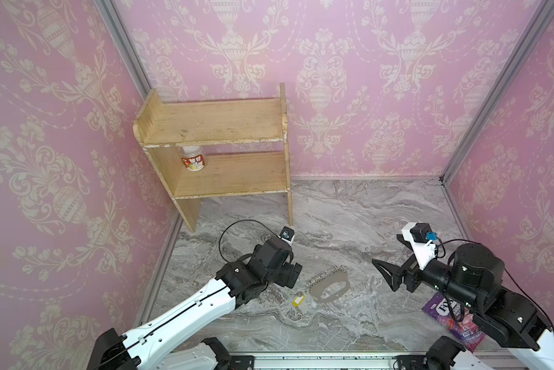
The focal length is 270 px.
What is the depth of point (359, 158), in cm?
119.3
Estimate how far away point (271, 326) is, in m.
0.83
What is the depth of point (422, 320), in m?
0.84
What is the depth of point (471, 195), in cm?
109.9
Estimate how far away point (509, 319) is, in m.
0.43
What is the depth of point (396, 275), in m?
0.54
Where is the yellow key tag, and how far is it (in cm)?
(297, 301), 87.2 cm
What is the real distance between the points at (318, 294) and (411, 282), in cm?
40.8
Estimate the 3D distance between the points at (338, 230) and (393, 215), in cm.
24.5
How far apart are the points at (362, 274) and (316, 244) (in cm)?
19.7
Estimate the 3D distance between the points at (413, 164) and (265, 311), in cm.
89.1
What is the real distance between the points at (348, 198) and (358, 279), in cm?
37.0
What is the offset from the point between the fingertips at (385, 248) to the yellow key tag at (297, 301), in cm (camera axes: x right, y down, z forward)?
-21.5, 21.0, 23.2
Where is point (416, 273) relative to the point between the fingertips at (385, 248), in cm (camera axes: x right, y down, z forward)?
3.2, 3.5, -9.6
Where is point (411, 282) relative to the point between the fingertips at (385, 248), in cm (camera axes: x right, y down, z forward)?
2.5, 5.5, -9.3
